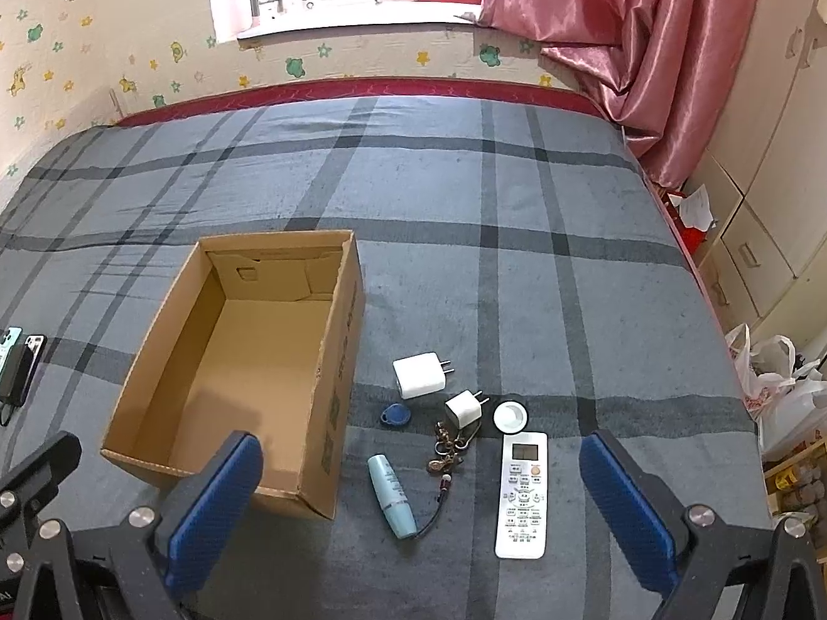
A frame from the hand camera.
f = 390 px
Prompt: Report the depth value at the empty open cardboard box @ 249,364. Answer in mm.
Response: around 451mm

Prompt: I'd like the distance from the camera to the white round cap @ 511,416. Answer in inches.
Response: around 15.0in

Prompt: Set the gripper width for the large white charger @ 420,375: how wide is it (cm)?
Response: around 5.9cm

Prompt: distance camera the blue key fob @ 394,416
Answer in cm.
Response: around 41.0cm

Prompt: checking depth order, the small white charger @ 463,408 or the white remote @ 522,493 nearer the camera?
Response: the white remote

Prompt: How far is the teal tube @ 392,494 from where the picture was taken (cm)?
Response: around 34.0cm

